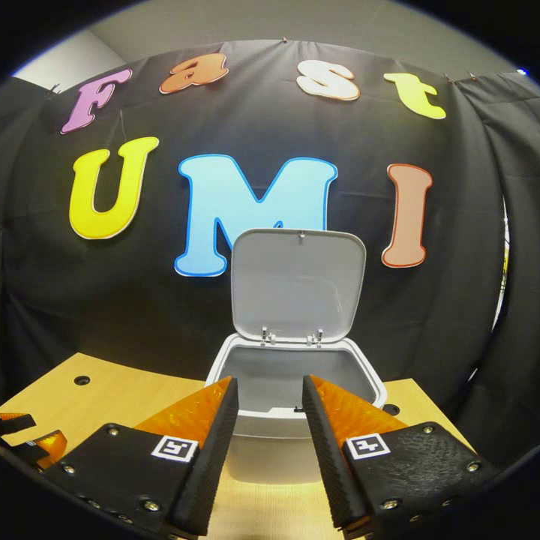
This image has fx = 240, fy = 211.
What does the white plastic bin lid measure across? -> The white plastic bin lid is roughly 189 millimetres across.
